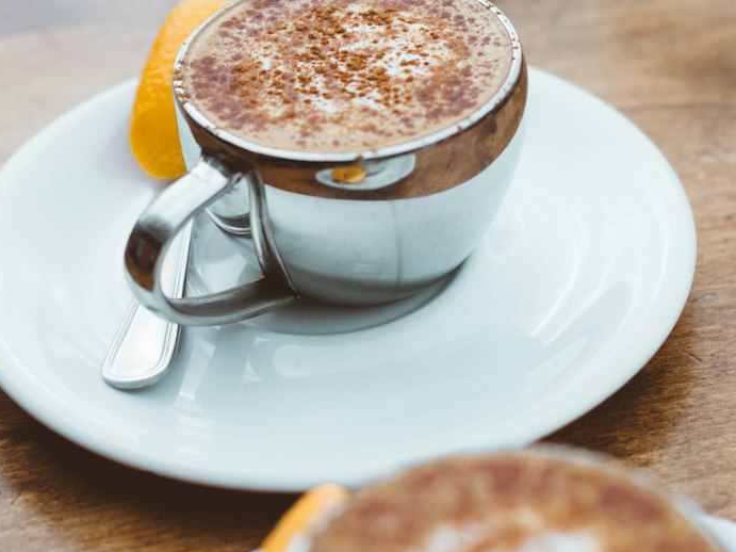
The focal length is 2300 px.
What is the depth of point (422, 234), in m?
0.467
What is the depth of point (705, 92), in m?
0.574
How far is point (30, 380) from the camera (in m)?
0.460
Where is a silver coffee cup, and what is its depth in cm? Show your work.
Location: (333, 203)
Edge pixels: (126, 254), (518, 151)
Apparent size = √((518 − 126)² + (254 − 151)²) = 405 px
Real size ≈ 8.1 cm
Distance = focal length × real size / apparent size = 2300 × 8.1 / 405 = 46.0 cm
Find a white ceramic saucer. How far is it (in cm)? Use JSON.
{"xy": [309, 378], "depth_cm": 46.5}
